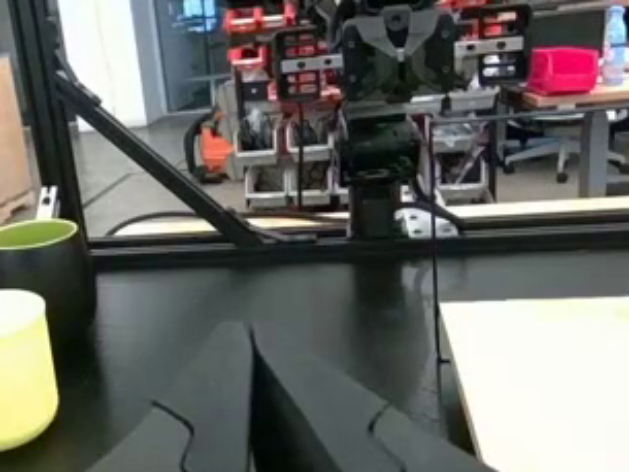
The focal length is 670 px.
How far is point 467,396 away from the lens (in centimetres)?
38.8

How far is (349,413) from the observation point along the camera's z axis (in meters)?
0.074

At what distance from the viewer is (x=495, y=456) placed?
339 millimetres

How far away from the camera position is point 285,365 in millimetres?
86

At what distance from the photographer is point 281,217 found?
83.0 centimetres

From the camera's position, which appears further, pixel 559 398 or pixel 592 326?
pixel 592 326

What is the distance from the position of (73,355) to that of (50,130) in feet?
0.921

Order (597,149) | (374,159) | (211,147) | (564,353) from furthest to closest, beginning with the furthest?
(211,147)
(597,149)
(374,159)
(564,353)

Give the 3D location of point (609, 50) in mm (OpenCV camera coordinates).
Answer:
(864, -558, 2222)

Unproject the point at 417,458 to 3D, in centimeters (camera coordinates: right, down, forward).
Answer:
(0.9, 2.0, 6.5)

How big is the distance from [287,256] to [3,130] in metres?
3.358

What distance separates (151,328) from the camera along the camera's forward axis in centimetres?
58.6

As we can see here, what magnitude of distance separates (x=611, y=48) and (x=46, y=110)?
1966 millimetres

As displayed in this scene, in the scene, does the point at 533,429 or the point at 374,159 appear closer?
the point at 533,429

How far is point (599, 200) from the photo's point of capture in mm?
801

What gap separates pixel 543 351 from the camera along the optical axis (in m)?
0.430

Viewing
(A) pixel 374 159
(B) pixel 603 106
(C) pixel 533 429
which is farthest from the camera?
(B) pixel 603 106

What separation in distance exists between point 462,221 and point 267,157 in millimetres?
1475

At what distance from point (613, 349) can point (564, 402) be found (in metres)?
0.069

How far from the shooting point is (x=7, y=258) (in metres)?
0.491

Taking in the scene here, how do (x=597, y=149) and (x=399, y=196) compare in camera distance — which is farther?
(x=597, y=149)

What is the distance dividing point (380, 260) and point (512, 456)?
37.8cm

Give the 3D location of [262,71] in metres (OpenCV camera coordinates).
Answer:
(-0.172, -0.534, 2.193)
